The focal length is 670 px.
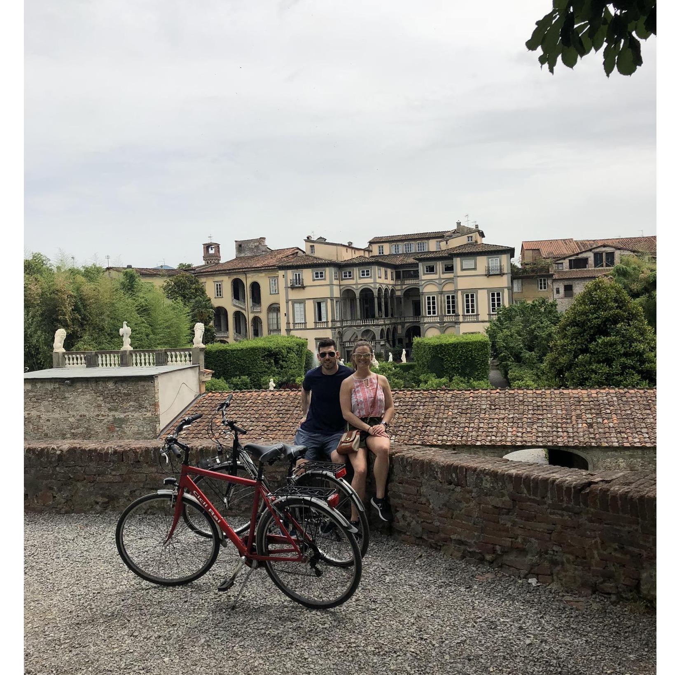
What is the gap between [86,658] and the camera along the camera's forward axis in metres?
3.23

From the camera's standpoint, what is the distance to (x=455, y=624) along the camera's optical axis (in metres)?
3.40

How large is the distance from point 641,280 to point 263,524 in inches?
1226

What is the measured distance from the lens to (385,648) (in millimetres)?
3170

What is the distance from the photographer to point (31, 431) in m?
25.0

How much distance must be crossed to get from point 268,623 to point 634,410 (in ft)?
59.1

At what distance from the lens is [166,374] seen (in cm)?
2594

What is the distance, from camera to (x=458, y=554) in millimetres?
4289

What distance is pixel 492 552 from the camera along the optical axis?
410 centimetres

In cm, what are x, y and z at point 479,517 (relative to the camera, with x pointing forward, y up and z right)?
(417, -112, 88)

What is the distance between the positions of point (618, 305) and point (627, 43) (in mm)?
22928

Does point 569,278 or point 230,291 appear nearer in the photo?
point 569,278

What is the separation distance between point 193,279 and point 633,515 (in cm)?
6188

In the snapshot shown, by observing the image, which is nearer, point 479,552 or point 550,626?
point 550,626

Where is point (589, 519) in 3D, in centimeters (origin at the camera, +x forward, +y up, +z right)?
(362, -98, 136)

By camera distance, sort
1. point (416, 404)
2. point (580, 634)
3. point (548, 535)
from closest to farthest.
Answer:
point (580, 634), point (548, 535), point (416, 404)

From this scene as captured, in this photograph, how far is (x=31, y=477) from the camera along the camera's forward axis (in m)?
5.82

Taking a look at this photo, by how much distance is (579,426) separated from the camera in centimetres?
1889

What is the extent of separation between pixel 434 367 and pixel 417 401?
18.8 m

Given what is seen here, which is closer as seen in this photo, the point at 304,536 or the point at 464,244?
the point at 304,536

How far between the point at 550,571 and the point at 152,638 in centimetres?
218

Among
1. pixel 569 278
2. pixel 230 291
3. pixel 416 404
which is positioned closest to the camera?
pixel 416 404

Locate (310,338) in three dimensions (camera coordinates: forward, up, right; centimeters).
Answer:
(6128, -7, -247)
